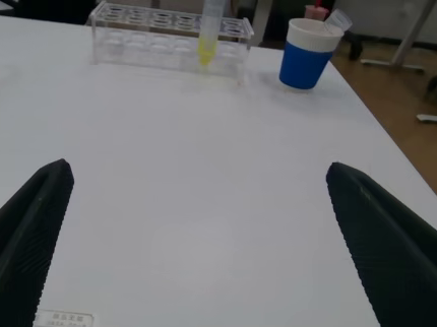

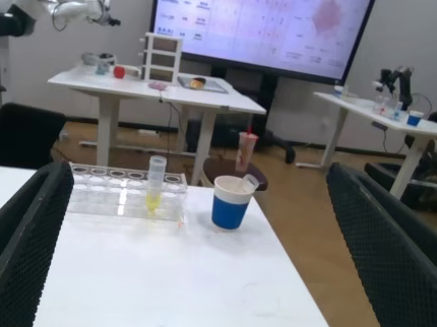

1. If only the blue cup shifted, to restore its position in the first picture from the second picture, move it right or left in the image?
right
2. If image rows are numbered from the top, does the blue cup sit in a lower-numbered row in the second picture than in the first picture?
no
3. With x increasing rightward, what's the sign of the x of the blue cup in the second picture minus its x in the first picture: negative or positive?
negative
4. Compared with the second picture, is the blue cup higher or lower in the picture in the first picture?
higher
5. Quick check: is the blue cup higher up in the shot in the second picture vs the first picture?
no
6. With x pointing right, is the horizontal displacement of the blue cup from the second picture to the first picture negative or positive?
positive
